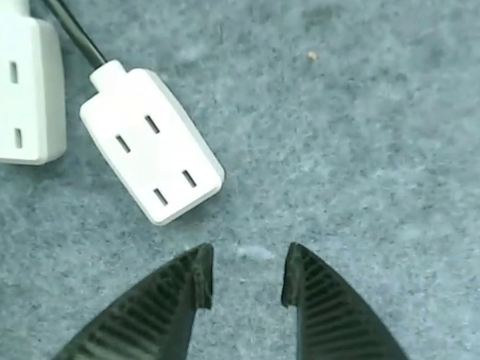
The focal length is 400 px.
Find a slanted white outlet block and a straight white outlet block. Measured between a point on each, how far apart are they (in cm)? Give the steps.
Slanted white outlet block: pixel (150, 144), depth: about 13.3 cm
Straight white outlet block: pixel (10, 80), depth: about 13.2 cm
Offset in the image plane: about 5.0 cm
Depth offset = 13.3 - 13.2 = 0.1 cm
Total distance = sqrt(offset in the image plane^2 + depth offset^2) = sqrt(5.0^2 + 0.1^2) = 5.0 cm
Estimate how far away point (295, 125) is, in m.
0.148
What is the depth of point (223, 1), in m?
0.140
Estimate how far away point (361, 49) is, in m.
0.140
